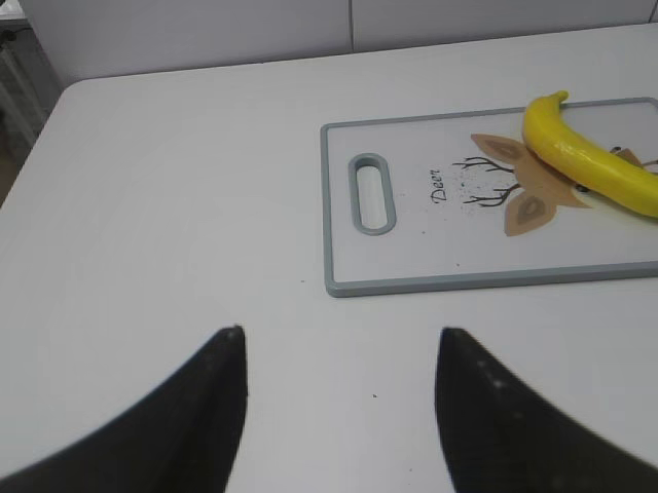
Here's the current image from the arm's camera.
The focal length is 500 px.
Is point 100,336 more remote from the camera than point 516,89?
no
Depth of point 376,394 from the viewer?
35.7 cm
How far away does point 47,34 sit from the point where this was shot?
63.6 cm
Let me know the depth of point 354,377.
36.7 cm
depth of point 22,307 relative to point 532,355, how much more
6.2 cm
